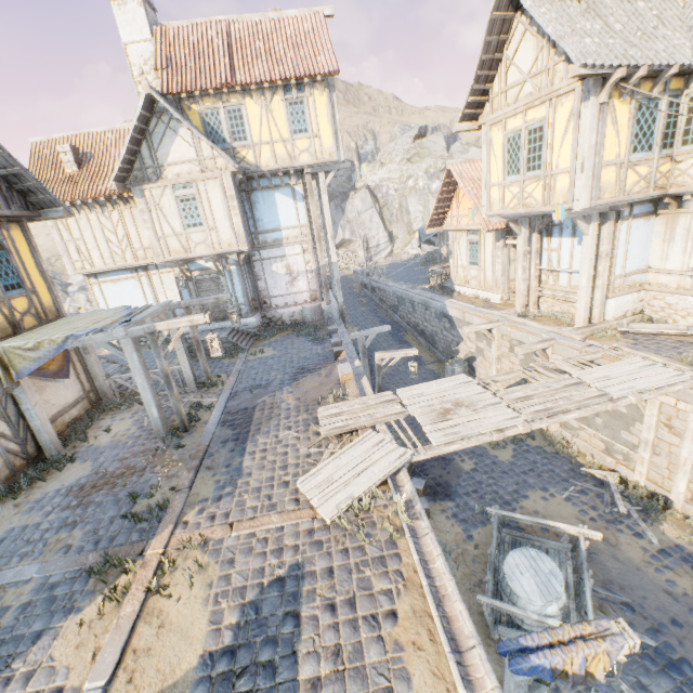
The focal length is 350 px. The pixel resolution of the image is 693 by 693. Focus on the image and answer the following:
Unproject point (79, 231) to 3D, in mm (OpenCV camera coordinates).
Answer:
(-11904, -5143, 15453)

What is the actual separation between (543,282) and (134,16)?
1929 cm

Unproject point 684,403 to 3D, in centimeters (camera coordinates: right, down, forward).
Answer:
(773, 130, 791)

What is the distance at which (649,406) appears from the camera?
28.6ft

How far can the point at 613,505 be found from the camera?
9055 millimetres

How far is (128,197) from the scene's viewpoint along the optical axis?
14805 millimetres

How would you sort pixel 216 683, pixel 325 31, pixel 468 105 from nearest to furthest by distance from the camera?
pixel 216 683 < pixel 468 105 < pixel 325 31

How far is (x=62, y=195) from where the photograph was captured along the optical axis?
14.7m

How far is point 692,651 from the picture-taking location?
6.11 metres

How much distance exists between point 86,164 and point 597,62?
19.0 meters

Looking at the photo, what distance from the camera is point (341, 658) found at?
155 inches

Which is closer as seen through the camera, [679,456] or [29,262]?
[679,456]

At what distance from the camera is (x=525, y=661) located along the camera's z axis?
3.87 m

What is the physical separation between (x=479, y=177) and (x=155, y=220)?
14.1 metres

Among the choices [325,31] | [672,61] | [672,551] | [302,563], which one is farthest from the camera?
[325,31]

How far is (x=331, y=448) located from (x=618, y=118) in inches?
430

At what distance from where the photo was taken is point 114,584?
17.2 ft

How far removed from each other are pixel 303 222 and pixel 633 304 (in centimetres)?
1306

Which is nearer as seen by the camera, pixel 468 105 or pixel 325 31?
pixel 468 105

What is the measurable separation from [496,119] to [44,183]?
725 inches

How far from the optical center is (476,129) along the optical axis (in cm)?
1228

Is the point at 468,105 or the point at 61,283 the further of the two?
the point at 61,283

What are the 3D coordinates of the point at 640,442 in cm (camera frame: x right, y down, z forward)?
(774, 252, 912)
